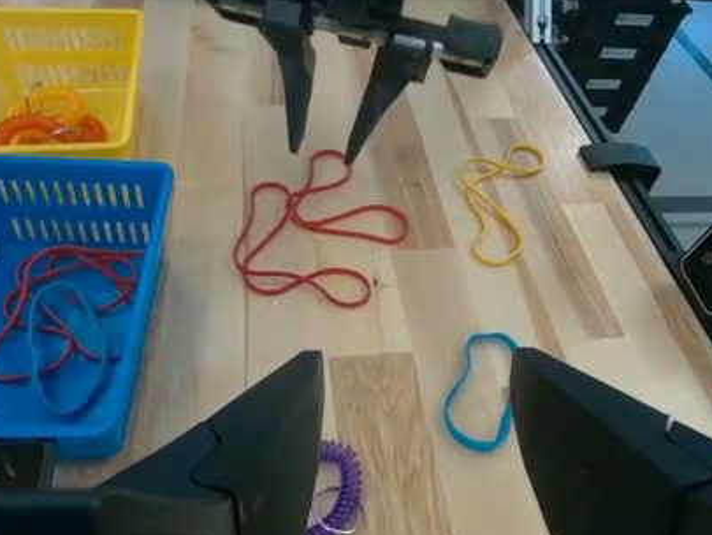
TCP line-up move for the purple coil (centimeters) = 2.7 left; 11.3 down
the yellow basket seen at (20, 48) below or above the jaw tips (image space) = above
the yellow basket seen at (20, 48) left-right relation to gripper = left
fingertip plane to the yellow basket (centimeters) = 32.8
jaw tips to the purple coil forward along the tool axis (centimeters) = 12.4
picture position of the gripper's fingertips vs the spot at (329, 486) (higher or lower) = higher
